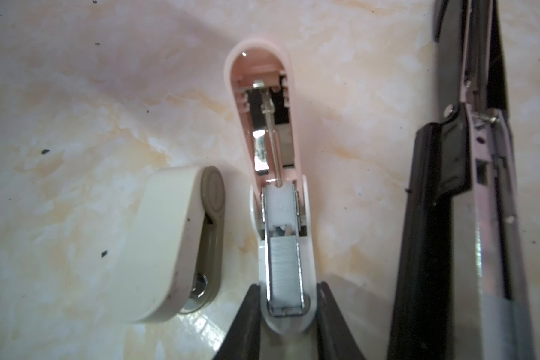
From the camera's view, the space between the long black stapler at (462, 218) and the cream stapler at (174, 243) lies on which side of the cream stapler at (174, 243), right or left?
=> right
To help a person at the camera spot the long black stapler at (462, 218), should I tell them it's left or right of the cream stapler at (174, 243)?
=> right
